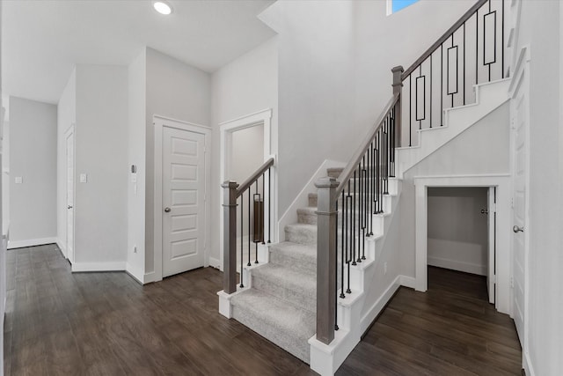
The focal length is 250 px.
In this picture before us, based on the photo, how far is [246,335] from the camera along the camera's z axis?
7.44 ft

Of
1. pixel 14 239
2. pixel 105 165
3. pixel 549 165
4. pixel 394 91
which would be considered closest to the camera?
pixel 549 165

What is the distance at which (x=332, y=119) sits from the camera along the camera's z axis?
3914 millimetres

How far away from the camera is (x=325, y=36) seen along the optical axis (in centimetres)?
380

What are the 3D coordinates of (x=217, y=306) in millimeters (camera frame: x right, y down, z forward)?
(-693, 1290, 2766)

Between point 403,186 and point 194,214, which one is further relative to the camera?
point 194,214

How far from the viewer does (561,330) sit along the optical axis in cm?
105

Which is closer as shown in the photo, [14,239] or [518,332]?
[518,332]

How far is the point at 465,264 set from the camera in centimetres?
376

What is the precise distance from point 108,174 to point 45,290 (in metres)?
1.66

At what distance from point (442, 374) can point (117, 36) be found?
15.2 feet

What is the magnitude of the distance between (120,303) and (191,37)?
3.23m

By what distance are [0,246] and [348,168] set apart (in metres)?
2.04

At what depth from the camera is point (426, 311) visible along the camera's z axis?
265 cm

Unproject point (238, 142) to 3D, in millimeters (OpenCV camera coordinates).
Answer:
(-980, -1051, 5852)

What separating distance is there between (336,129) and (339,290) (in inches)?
102

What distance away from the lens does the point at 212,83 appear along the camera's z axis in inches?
159

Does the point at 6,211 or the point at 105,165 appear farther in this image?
the point at 6,211

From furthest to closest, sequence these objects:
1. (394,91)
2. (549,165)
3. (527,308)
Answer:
1. (394,91)
2. (527,308)
3. (549,165)

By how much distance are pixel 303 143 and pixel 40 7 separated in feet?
10.2

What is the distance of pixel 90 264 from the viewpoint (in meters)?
3.81

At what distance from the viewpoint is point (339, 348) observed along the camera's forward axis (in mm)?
1862

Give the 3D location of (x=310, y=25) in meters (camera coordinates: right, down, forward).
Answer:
(0.40, -2.23, 3.48)
